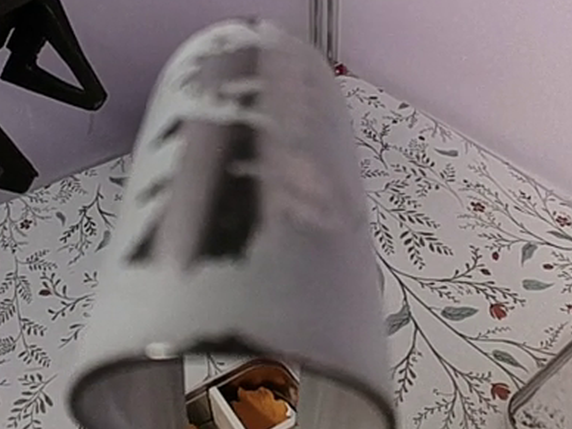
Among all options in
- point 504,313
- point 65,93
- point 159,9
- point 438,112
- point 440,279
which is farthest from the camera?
point 438,112

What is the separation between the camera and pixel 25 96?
0.497 m

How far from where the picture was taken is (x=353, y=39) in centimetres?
67.8

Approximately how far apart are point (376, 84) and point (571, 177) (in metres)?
0.305

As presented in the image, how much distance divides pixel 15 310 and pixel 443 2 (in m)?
0.548

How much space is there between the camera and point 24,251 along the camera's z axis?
434 mm

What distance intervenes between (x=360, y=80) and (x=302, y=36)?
11.1 centimetres

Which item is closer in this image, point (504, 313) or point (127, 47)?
point (504, 313)

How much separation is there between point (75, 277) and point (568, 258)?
448 mm

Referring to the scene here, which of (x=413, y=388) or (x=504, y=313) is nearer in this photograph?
(x=413, y=388)

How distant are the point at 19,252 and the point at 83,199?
0.299 ft

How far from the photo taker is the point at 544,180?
511 millimetres

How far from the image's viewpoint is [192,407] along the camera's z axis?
28.5 centimetres

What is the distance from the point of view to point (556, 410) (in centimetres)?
31.1

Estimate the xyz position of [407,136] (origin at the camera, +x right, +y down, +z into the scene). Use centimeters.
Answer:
(14.2, -8.9, 56.9)

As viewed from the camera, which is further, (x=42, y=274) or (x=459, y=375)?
(x=42, y=274)

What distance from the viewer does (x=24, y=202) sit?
1.605ft

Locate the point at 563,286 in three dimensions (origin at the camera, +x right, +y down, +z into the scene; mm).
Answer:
(246, 67, 397)

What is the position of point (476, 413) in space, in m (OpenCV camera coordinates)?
(0.135, 0.140, 0.319)

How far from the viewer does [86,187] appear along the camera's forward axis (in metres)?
0.506

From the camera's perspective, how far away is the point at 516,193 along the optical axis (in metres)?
0.491

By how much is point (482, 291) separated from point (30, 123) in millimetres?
501

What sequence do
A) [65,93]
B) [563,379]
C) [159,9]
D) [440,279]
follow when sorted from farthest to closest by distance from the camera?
[159,9] → [440,279] → [563,379] → [65,93]
